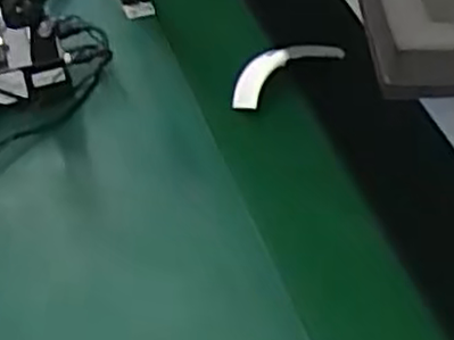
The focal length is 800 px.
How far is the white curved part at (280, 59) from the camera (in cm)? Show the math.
Endpoints: (233, 109), (337, 47)
Actual size ≈ 16.0 cm
Size in the image = √((337 - 233)² + (109 - 47)²) = 121 px
Distance from the camera = focal length · actual size / size in the image = 800 · 16.0 / 121 = 105.8 cm
